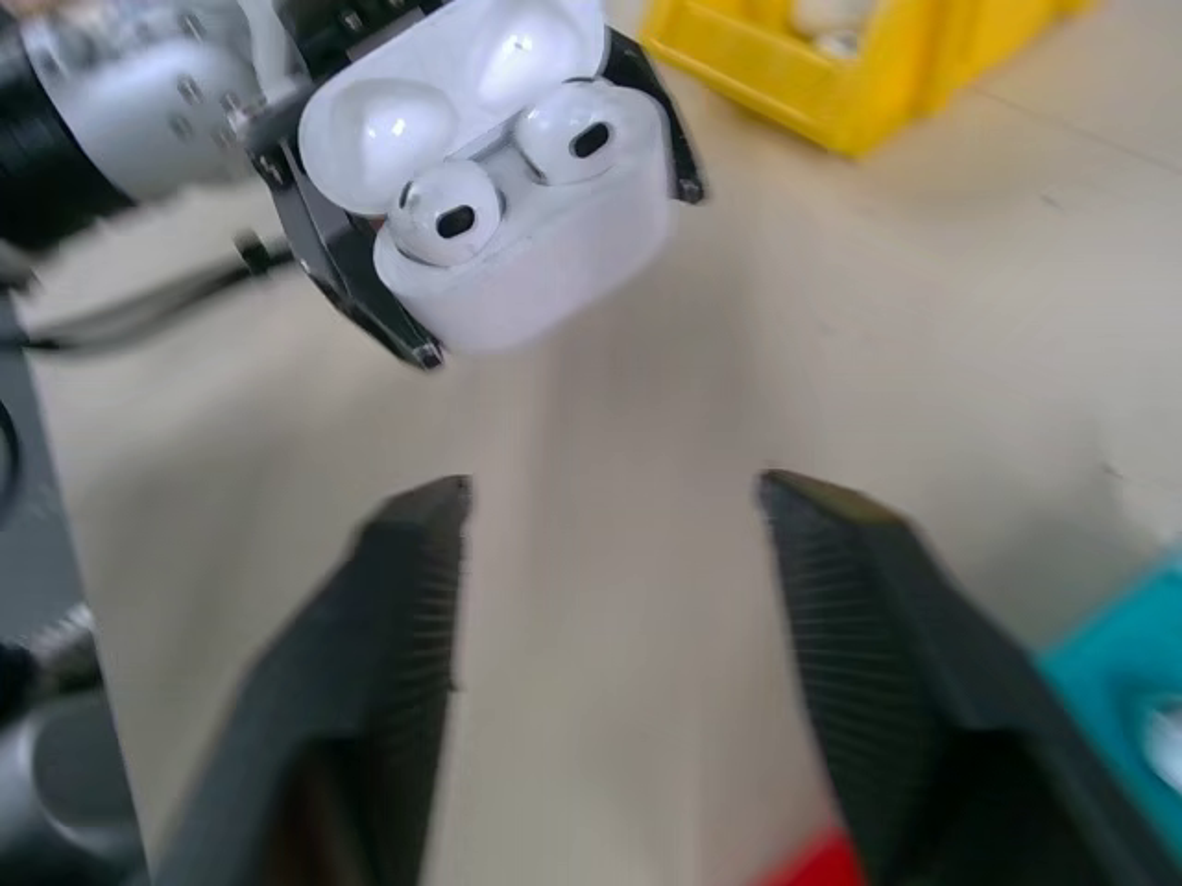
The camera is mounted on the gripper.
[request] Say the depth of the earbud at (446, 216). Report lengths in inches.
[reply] 4.6 inches
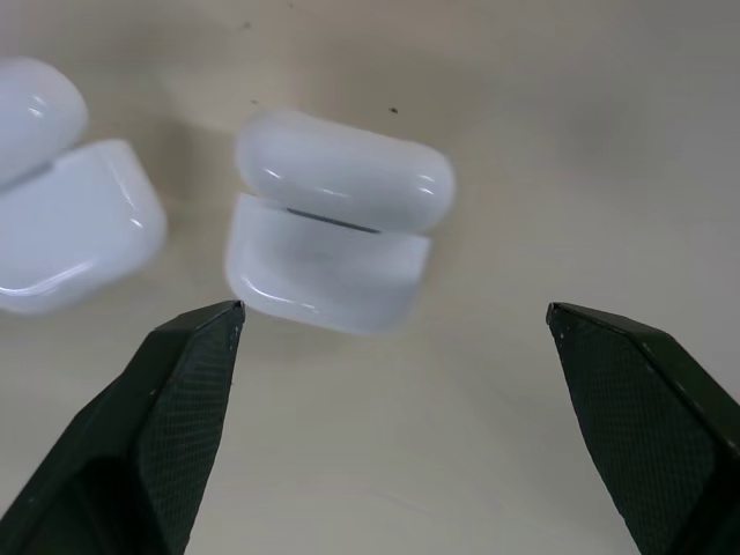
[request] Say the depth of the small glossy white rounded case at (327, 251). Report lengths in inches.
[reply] 4.3 inches
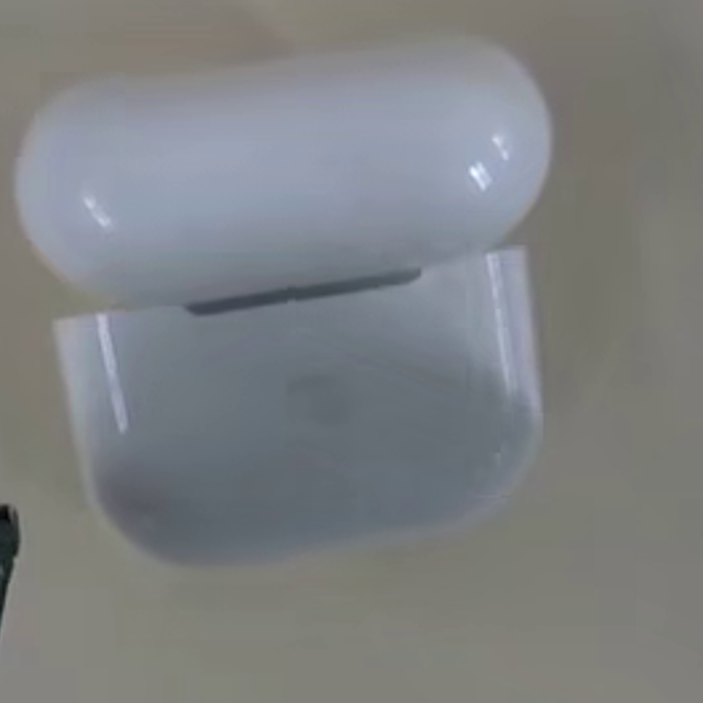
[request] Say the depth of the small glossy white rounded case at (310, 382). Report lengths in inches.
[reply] 4.2 inches
